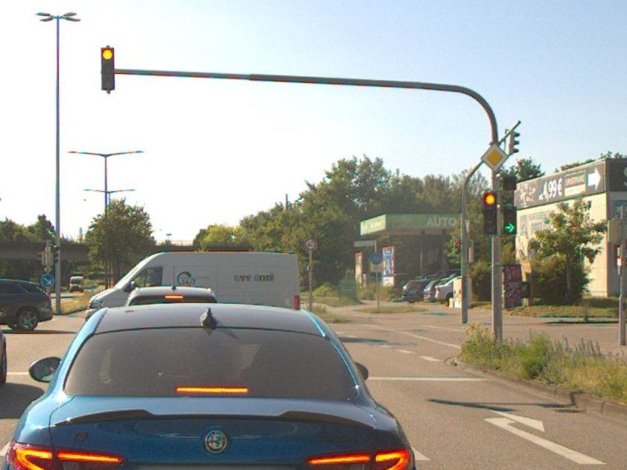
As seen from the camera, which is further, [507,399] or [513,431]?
[507,399]

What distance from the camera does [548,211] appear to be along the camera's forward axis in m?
65.5

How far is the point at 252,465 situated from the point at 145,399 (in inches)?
20.9

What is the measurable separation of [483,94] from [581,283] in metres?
32.0

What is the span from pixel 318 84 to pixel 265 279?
545 inches

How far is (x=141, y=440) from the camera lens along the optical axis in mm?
4505

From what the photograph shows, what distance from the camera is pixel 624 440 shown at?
12946mm

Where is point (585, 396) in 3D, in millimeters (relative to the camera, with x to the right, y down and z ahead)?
(3727, 2124, 17146)

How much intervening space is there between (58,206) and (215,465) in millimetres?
57339

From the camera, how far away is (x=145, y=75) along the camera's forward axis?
24.6m

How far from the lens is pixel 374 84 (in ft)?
82.4

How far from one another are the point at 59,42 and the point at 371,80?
38833 mm

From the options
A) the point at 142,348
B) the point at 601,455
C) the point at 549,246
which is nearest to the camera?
the point at 142,348

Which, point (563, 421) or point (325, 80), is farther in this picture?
point (325, 80)

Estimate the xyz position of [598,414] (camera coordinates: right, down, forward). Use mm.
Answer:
(3580, 2163, 15673)

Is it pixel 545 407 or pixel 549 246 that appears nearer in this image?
pixel 545 407

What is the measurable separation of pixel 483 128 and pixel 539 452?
14076 mm

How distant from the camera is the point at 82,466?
453 cm

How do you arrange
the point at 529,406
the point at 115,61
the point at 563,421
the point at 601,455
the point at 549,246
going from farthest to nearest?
the point at 549,246 > the point at 115,61 > the point at 529,406 > the point at 563,421 > the point at 601,455

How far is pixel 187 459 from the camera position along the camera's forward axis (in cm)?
428

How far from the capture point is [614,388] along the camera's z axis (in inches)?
650

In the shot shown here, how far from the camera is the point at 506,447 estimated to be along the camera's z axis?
1217 cm

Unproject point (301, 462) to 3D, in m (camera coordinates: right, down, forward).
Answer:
(-0.05, 0.81, 4.54)
